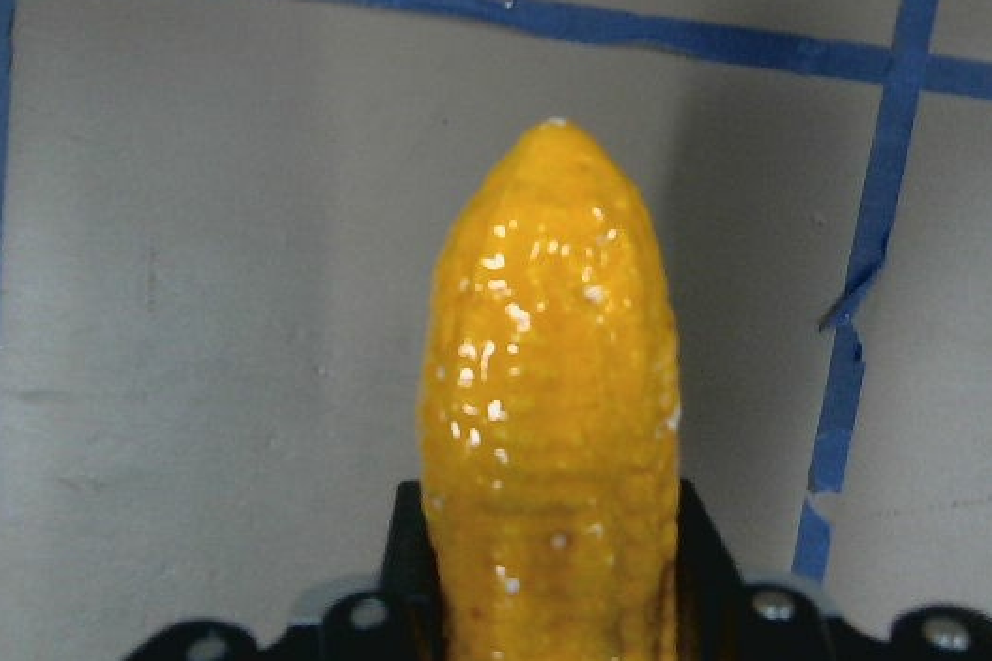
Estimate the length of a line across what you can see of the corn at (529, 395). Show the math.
True size ≈ 4.2 cm
Endpoints: (419, 395), (677, 395)
Size in the image = 677 − 419 = 258 px
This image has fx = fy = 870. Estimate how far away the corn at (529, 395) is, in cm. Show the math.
Depth = focal length × true size ÷ size in the image = 870 × 4.2 ÷ 258 = 14.2 cm
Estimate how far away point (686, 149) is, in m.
0.228
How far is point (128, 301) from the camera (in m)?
0.231
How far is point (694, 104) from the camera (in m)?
0.226
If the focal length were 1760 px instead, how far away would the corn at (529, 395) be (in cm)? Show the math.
Depth = focal length × true size ÷ size in the image = 1760 × 4.2 ÷ 258 = 28.7 cm
